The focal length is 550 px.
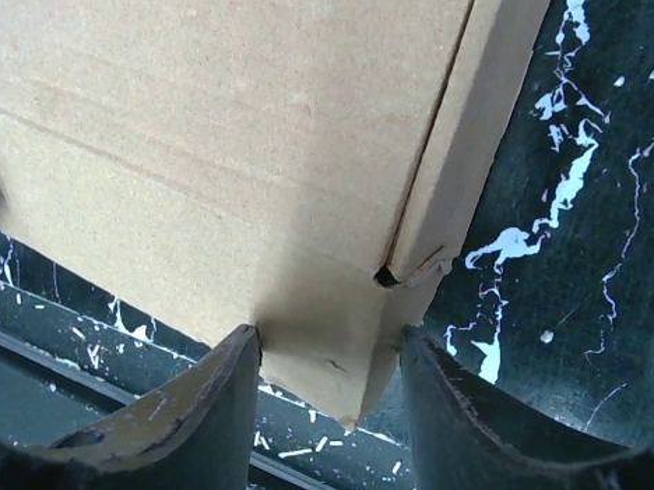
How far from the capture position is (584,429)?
16.0 centimetres

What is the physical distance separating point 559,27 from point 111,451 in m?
0.151

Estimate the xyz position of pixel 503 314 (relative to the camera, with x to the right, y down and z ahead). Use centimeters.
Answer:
(5.5, 2.2, 16.7)

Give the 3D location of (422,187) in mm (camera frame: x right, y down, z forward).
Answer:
(21, -12, 119)

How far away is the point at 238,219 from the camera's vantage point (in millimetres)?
142

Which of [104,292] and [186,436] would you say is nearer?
[186,436]

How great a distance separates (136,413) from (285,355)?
6.4 centimetres

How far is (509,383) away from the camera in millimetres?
169

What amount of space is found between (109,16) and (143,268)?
0.233ft

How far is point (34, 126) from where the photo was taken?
17.2cm

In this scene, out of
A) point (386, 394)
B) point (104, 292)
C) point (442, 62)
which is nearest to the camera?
point (442, 62)

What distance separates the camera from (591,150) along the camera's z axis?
0.151m

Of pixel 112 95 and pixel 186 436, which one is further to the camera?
pixel 112 95

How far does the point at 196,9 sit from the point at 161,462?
115 millimetres

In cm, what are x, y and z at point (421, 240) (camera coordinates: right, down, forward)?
(2.2, -0.1, 12.7)

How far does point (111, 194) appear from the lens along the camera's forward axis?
0.532 feet

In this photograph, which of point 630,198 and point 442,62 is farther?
point 630,198

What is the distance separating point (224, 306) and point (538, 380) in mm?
98

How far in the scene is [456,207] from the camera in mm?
144

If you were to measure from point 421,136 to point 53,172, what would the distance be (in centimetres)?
11.9

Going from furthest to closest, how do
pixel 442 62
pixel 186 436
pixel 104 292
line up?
pixel 104 292, pixel 442 62, pixel 186 436

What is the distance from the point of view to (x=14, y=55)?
17.2 cm

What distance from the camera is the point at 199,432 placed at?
0.081m
